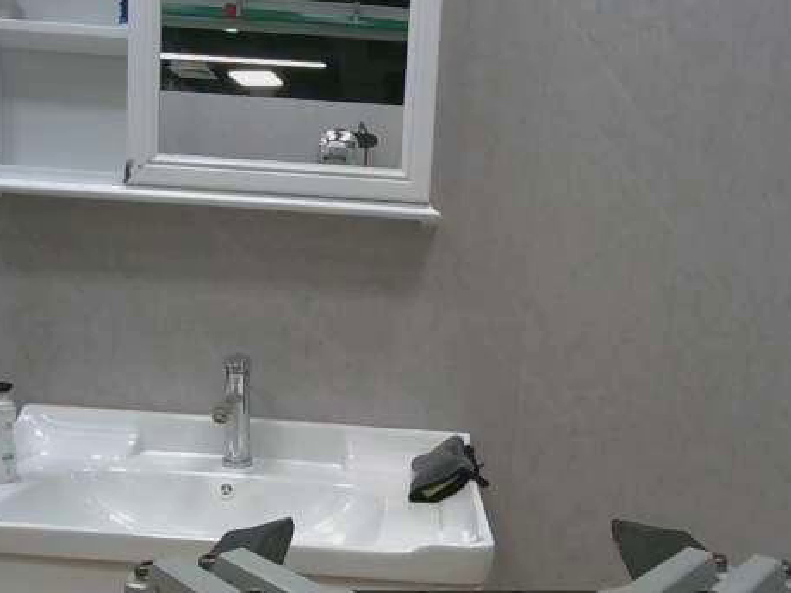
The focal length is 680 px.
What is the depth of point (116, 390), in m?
1.184
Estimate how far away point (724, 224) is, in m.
1.134
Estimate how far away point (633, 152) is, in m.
1.120
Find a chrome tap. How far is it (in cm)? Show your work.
Location: (231, 411)
Endpoints: (231, 356), (233, 468)
Size in pixels = √((233 − 231)² + (468 − 356)²) = 112 px
True size ≈ 19.1 cm
Depth = focal length × true size ÷ size in pixels = 680 × 19.1 ÷ 112 = 116.0 cm
